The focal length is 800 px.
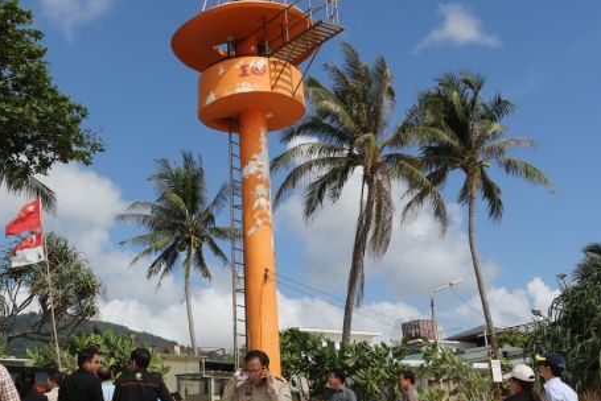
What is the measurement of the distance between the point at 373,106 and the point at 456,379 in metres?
10.5

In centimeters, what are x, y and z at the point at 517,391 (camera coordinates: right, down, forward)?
(190, 168, 733)

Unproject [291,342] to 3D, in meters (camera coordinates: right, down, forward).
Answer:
(-0.25, 3.55, 20.19)

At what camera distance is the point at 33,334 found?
2485 cm

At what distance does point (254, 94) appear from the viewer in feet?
50.8

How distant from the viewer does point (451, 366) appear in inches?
770

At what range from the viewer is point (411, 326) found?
46053 millimetres

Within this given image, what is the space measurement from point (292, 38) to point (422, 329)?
105 feet

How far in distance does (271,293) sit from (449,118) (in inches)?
652

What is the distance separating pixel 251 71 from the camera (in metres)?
15.5

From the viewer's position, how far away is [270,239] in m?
15.7

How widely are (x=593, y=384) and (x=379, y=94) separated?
11550 mm

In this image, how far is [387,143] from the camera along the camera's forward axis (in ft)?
87.2

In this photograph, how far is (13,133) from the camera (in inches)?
926

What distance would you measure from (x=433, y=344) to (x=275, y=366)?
6.25m

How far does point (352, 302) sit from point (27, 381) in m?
18.9

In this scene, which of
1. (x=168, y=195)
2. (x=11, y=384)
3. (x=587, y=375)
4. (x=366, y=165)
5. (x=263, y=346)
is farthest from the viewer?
(x=168, y=195)

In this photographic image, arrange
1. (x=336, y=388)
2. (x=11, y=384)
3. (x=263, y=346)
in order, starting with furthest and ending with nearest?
(x=263, y=346) → (x=336, y=388) → (x=11, y=384)

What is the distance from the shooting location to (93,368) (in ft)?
26.7

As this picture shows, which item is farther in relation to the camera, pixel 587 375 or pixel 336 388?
pixel 587 375

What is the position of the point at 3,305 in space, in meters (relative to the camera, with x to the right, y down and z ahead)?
(-9.76, 3.46, 25.59)

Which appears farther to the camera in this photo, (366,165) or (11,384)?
(366,165)

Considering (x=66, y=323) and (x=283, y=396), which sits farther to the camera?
(x=66, y=323)
